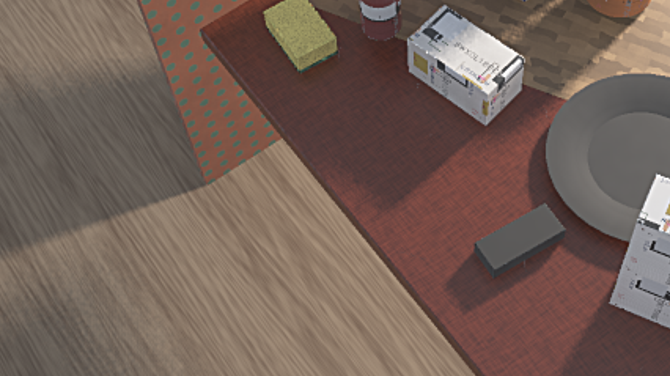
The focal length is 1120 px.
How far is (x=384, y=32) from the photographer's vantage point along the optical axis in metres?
1.428

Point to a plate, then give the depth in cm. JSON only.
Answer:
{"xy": [640, 142], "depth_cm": 134.1}

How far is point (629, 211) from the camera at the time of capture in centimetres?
129.6

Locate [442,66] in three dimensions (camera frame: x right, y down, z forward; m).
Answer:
(0.130, -0.146, 1.345)

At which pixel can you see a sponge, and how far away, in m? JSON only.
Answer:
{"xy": [301, 32], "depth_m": 1.420}

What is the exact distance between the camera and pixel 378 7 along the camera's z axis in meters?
1.382

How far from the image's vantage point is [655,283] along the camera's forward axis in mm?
1164

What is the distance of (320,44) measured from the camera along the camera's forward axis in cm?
140.9

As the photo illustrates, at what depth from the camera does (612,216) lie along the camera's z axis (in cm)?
129.0

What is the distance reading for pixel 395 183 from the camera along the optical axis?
1.346m

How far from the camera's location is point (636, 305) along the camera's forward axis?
4.022 ft

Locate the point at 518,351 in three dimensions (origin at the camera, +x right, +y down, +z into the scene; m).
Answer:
(0.200, 0.179, 1.234)
